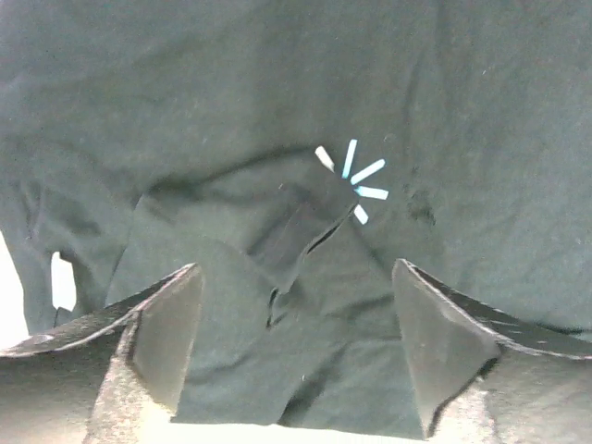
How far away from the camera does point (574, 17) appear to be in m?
0.179

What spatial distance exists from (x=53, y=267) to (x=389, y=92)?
0.822 feet

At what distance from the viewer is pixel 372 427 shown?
30.8 centimetres

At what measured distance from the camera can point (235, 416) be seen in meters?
0.309

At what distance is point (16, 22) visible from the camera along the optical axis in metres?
0.189

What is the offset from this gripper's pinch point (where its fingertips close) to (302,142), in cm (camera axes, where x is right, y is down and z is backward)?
(0.3, -6.5, -6.1)

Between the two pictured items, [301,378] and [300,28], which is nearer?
[300,28]

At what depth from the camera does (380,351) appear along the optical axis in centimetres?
27.2

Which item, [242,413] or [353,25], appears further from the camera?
[242,413]

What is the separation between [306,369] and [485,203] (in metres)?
0.178

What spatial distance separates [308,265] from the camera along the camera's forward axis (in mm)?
244

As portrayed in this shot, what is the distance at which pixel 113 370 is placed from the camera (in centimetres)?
7.9

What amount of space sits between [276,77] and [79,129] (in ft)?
0.396

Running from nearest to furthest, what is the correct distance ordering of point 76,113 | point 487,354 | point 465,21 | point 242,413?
point 487,354, point 465,21, point 76,113, point 242,413

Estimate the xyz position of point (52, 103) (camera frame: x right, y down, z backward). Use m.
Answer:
(-0.143, -0.069, -0.205)

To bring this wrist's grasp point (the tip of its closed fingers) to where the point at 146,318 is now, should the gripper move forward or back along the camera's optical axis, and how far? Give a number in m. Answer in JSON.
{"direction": "back", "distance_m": 0.054}

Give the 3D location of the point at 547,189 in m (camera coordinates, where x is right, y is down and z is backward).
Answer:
(0.148, -0.021, -0.216)

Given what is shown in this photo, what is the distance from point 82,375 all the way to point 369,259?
0.193 m

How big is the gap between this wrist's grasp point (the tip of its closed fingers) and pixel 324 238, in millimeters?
88

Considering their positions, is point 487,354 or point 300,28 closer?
point 487,354

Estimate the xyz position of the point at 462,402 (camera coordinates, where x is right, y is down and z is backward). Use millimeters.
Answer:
(39, 43, -86)

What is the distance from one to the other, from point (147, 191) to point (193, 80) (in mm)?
74

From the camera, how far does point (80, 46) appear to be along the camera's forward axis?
0.632ft

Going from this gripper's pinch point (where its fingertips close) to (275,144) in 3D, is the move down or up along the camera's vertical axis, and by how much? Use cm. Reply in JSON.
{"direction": "up", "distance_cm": 6.4}

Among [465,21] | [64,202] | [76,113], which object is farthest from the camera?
[64,202]

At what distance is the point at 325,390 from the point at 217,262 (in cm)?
14.1

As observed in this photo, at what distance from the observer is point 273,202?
0.226 metres
